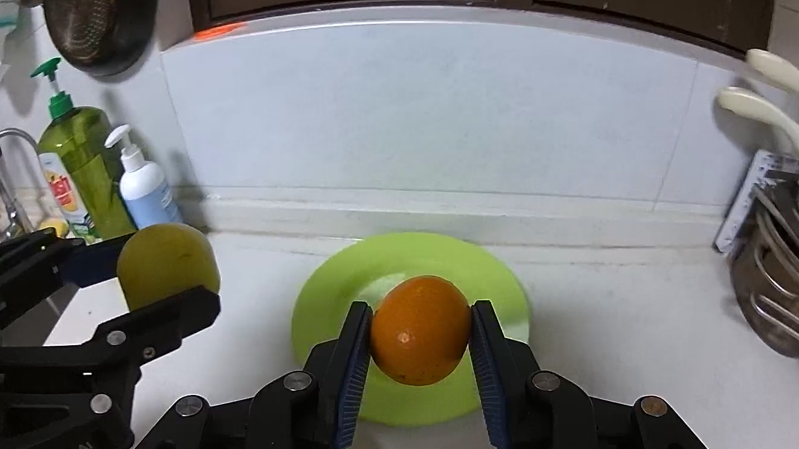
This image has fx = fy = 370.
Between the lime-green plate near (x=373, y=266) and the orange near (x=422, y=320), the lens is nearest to the orange.
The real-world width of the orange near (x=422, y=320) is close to 0.029 m.
